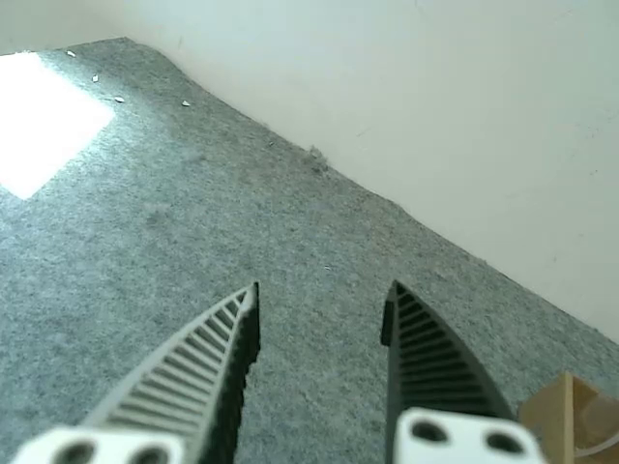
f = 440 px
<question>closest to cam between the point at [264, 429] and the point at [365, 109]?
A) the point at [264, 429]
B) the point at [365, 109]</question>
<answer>A</answer>
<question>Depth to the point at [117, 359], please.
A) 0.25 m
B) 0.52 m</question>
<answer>A</answer>
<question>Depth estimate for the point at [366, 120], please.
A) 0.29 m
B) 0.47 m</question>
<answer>B</answer>
